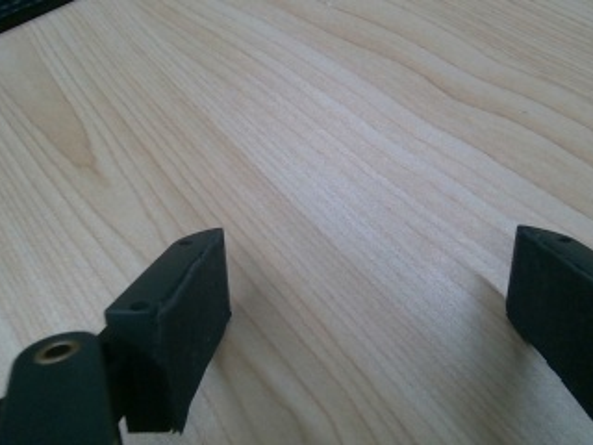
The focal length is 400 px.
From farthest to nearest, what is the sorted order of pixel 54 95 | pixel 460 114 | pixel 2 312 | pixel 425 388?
pixel 54 95 > pixel 460 114 > pixel 2 312 > pixel 425 388

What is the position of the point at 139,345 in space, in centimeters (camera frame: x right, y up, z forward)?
(-2.3, -1.8, 6.1)

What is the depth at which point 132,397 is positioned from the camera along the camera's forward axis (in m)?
0.064

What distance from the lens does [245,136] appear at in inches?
5.33

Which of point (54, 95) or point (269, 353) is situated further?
point (54, 95)

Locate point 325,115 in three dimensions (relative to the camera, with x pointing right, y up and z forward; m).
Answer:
(0.010, 0.036, 0.137)

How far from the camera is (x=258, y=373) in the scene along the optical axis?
0.323 feet

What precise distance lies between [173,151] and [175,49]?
0.170 ft

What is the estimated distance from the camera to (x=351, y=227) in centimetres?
11.5

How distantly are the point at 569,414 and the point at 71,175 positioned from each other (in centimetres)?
15.3

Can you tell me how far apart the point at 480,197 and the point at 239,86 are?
9.2 cm

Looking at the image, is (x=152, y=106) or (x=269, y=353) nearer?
(x=269, y=353)

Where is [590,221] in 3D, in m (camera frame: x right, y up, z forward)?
(0.085, 0.000, 0.109)

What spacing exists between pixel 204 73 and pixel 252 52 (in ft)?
0.066

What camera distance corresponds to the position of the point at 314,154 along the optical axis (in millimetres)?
129

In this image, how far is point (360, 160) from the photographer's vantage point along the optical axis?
4.98 inches

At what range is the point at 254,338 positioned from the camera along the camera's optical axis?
10.3 centimetres

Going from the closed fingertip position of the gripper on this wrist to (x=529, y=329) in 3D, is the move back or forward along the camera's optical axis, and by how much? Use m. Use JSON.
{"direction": "back", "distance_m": 0.027}

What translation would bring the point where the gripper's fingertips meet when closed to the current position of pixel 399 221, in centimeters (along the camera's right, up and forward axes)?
(1.1, 0.7, 0.4)

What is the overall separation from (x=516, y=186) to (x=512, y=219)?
1.2cm

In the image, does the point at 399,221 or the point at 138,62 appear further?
the point at 138,62

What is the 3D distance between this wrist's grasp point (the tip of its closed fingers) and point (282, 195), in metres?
0.030

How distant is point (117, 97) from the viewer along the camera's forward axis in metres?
0.150

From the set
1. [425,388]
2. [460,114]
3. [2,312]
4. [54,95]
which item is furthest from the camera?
[54,95]

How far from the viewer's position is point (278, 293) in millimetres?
108

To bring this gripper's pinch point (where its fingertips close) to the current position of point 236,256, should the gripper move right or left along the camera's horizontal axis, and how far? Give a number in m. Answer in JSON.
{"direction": "left", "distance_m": 0.036}

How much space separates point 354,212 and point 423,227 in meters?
0.020
